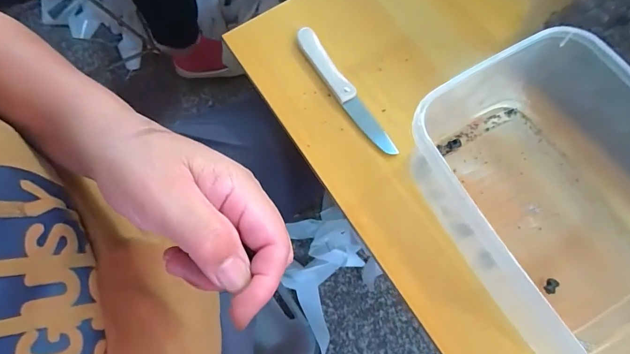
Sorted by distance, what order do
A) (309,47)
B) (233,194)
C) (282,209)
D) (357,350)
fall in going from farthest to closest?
(282,209), (357,350), (309,47), (233,194)

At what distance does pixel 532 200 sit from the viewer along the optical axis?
32.6 centimetres

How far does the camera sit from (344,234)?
0.82 meters

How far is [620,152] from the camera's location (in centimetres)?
32.7

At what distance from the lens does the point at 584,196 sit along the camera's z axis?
1.075ft

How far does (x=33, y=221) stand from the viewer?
181mm

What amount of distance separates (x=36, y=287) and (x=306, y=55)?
297 mm

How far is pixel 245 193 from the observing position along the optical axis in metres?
0.17

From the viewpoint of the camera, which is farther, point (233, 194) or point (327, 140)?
point (327, 140)

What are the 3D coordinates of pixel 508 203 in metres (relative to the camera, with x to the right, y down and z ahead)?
(0.172, 0.024, 0.327)

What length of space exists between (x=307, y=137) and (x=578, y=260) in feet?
0.85

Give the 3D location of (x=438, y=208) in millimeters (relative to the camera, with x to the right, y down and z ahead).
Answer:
(110, 28, 325)

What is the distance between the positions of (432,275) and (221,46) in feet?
2.58

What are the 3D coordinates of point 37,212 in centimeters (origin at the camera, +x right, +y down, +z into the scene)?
(-14.4, 1.9, 18.5)

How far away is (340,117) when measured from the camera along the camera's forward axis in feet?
1.19

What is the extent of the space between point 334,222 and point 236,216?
0.66m

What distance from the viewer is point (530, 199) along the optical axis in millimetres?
326

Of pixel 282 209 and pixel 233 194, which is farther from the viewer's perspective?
pixel 282 209

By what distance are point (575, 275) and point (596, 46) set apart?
0.18 meters

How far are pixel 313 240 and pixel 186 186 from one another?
2.076 ft

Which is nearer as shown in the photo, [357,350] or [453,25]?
[453,25]

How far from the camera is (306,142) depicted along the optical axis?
35.4 cm

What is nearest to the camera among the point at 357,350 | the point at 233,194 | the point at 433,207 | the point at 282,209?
the point at 233,194
